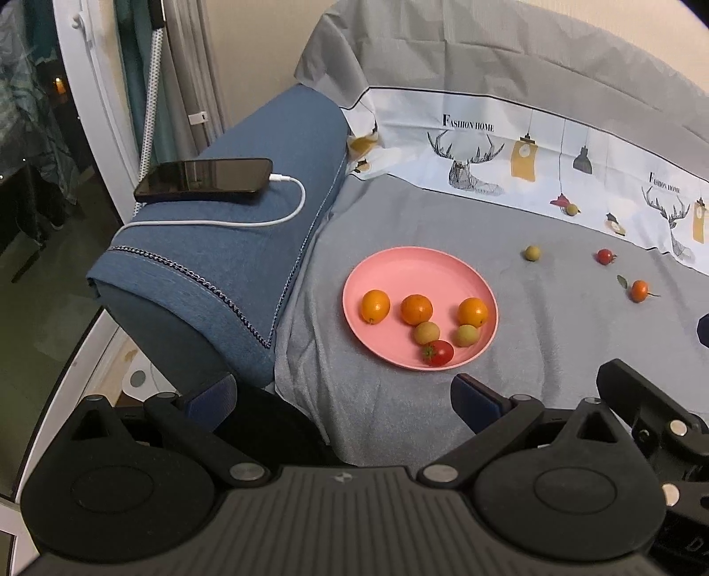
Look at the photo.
Input: Measure how much further back the point at (475, 289) is relative to the point at (157, 243). (in mm)
Output: Roughly 152 millimeters
Input: Range to the point at (260, 96)? (in mm)
Output: Roughly 904 millimeters
Input: Let me know the depth of the point at (510, 268). (in mm)
Output: Roughly 481 millimeters
Input: what's the real distance the point at (213, 264) to the point at (475, 289)
(in mm)
Output: Roughly 332 millimeters
Input: Say the depth of the point at (213, 264). (in mm)
Output: Roughly 284 millimeters
Input: Less than 840 millimeters from the camera: is that where the point at (293, 398) is?
Output: Yep
Input: The point at (435, 319) — depth? (in mm)
Output: Roughly 409 millimeters
Input: In the actual world, the point at (435, 319) is how far from the point at (510, 268)? (in mm)
Output: Roughly 182 millimeters
